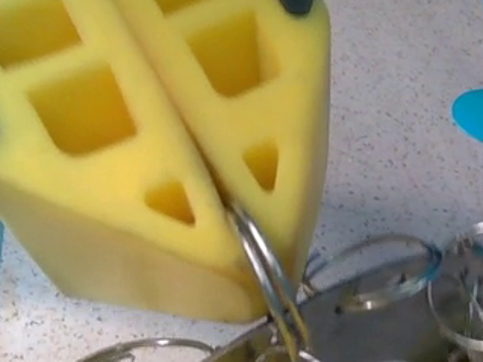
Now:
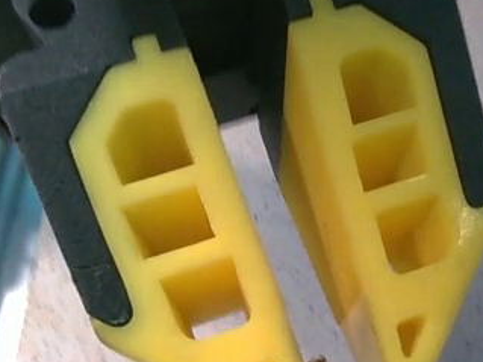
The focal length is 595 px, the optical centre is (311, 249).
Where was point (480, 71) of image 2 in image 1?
[423, 60]
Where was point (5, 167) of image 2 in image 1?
out of view
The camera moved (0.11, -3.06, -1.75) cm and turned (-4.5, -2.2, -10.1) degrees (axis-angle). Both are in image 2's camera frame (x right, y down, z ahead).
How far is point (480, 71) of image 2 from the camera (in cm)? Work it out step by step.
Same point in image 1: (423, 60)
Lens distortion: small
Corrected for the turn = (423, 60) rotated by (4.5, 2.2, 10.1) degrees = (487, 31)
Disparity in y = 31 − 71 = -40 px
Pixels from centre = 31 − 249 = -218 px
Depth = (focal length × move down − pixels from centre × move ahead) / disparity = (595 × (-3.06) − (-218) × (-1.75)) / (-40) = (-1820.7 − 381.5) / (-40) = -2202.2 / (-40) = 55.1 cm
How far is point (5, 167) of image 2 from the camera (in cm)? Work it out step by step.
Same point in image 1: out of view, so can't triangulate
Depth ≈ 42.8 cm
